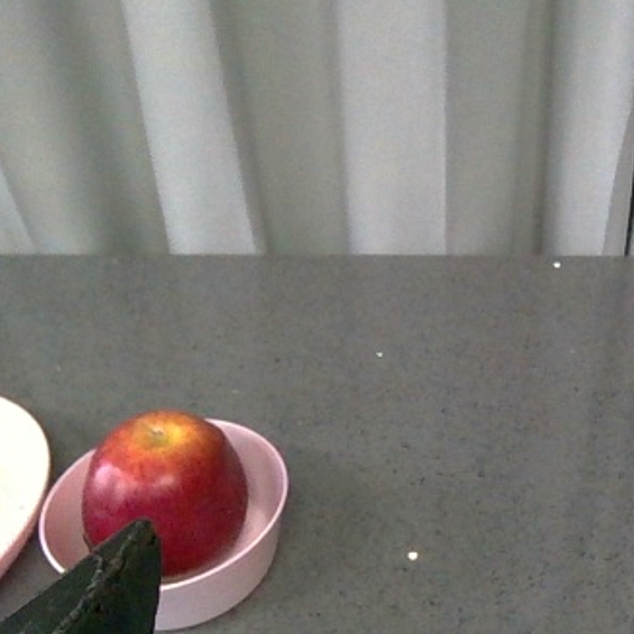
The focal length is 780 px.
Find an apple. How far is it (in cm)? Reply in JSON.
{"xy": [167, 466], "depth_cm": 35.6}
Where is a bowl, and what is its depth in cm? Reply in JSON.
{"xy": [202, 596], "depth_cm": 36.0}
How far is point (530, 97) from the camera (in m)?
0.648
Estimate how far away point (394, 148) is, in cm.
66.5
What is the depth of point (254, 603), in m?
0.382
